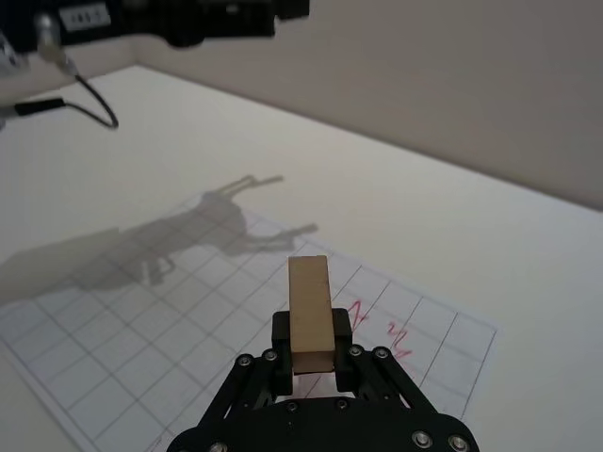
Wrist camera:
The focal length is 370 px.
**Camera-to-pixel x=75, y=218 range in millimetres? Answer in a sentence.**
That's 335mm.

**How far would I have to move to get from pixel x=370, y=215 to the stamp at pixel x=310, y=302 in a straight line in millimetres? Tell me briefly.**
Roughly 193mm.

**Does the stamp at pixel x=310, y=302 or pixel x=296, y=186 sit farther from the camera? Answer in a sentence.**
That's pixel x=296, y=186.

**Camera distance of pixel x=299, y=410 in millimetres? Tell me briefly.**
Roughly 107mm.

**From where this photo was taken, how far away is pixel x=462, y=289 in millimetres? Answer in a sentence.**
That's 276mm.

